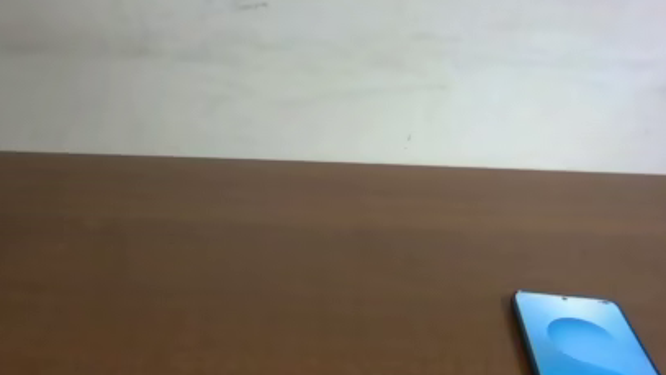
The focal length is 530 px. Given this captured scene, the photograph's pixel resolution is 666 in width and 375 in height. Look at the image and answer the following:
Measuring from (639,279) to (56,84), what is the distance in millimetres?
599

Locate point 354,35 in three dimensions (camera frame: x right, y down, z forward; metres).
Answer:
(0.020, -0.157, 0.572)

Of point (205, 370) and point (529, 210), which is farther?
point (529, 210)

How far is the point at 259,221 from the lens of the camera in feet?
1.629

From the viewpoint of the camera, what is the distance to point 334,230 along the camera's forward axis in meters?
0.494

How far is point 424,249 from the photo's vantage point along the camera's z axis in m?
0.474

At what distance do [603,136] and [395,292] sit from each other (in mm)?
370

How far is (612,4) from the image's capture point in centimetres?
57.8

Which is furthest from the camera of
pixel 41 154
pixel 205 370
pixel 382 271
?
pixel 41 154

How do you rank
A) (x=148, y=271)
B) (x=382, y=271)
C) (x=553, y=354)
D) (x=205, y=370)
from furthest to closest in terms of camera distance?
(x=382, y=271), (x=148, y=271), (x=553, y=354), (x=205, y=370)

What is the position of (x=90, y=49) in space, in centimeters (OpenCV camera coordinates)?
(-25.9, -14.7, 55.7)

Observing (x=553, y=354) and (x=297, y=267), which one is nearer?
(x=553, y=354)

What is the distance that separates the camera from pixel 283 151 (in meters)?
0.623

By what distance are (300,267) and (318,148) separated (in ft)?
0.721

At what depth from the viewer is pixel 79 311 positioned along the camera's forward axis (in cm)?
35.9

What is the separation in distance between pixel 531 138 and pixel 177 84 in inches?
15.87

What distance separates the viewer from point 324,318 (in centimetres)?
37.8

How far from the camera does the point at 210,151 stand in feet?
2.021

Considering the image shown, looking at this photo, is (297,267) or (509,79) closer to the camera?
(297,267)

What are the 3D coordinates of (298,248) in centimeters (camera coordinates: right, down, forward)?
(-3.1, 5.3, 46.0)

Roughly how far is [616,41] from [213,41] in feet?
1.376

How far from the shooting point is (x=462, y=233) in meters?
0.506

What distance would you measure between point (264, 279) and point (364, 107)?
0.868 ft
